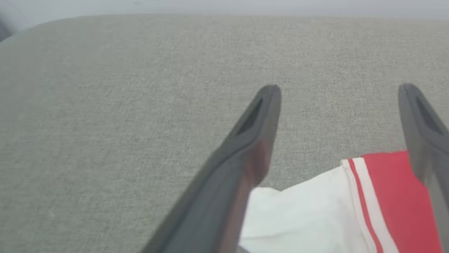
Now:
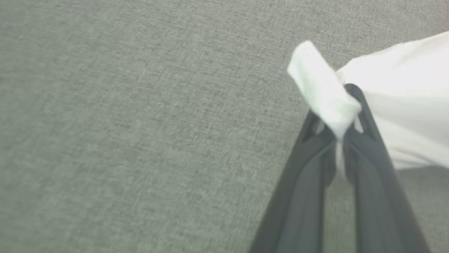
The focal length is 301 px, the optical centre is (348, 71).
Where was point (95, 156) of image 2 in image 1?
out of view
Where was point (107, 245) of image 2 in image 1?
out of view
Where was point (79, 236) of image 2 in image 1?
out of view
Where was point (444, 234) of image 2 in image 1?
out of view
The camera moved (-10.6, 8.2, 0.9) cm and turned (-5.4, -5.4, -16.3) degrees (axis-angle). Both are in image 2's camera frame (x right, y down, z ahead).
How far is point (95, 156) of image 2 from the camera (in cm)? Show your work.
Same point in image 1: out of view, so can't triangulate
Depth by eye ≈ 12.7 cm
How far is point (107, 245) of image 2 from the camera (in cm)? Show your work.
Same point in image 1: out of view, so can't triangulate
Depth by eye ≈ 11.2 cm
